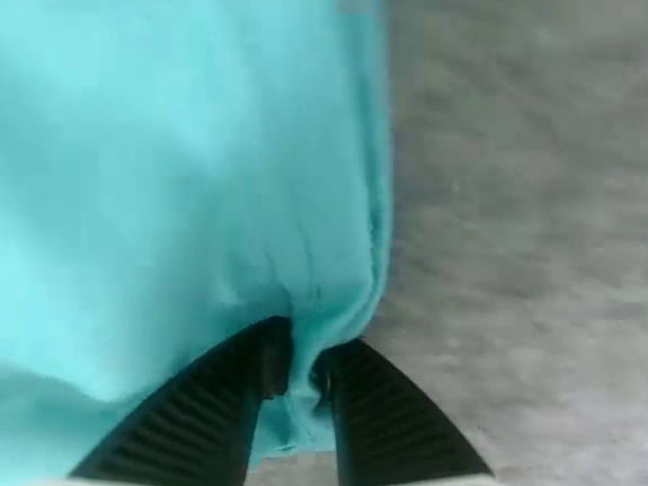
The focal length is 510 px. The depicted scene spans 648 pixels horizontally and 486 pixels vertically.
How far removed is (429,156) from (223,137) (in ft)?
0.15

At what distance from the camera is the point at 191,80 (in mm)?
110

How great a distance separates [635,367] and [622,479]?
1.73 inches

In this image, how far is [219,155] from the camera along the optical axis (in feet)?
0.39

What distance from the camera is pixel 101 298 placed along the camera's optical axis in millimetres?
134

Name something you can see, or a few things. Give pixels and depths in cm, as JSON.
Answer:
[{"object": "teal shirt", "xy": [159, 159], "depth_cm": 11.9}]

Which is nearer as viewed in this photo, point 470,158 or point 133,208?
point 470,158

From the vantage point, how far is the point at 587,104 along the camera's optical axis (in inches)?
3.38

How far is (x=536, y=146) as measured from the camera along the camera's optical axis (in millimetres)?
90

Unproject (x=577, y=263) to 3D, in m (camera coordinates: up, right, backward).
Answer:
(-0.004, 0.051, -0.103)

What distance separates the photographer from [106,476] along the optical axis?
8.1 cm

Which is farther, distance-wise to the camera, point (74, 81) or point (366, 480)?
point (74, 81)

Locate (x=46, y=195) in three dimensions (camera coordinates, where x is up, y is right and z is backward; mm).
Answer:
(11, -67, -123)

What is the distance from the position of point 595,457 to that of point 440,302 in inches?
2.68

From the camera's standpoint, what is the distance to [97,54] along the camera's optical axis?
0.11 metres

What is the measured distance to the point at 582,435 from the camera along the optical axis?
0.13m
